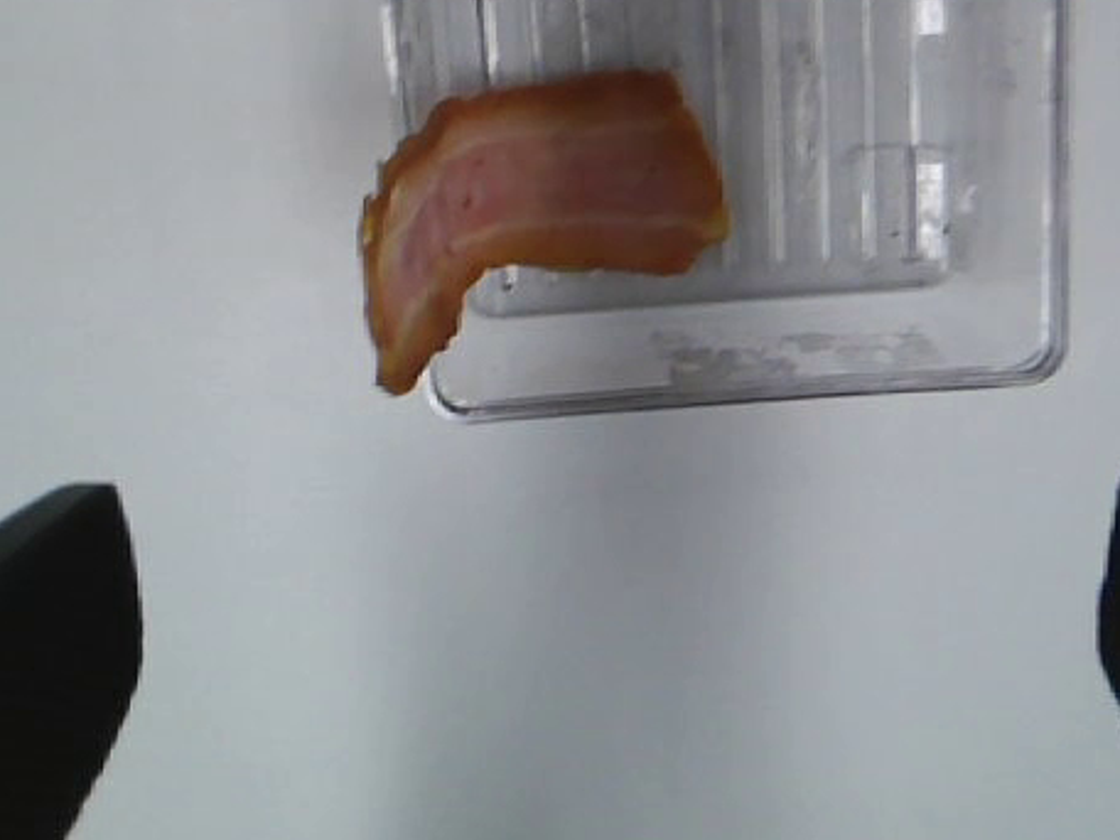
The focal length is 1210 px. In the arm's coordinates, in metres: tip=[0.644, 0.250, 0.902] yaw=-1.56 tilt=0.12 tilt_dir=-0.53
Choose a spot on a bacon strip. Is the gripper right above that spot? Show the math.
Bacon strip: at (588, 173)
Going straight down, the gripper lands at: (561, 196)
Gap right in the picture ≈ 0.006 m
Gap up in the picture ≈ 0.006 m
Picture right, in the arm's axes = (cos(yaw), sin(yaw)) = (cos(-1.56), sin(-1.56)) = (0.011, -1.000)
Picture up, in the arm's axes = (-sin(yaw), cos(yaw)) = (1.000, 0.011)
Move = gap right · picture right + gap up · picture up = 0.006 · (0.011, -1.000) + 0.006 · (1.000, 0.011) = (0.006, -0.006) m
New position = tip + move = (0.644, 0.250) + (0.006, -0.006) = (0.650, 0.244) m
Length of the move = √(0.006² + (-0.006)²) = 0.008 m
Lined up (within 0.02 m)? 0.008 < 0.02, so yes
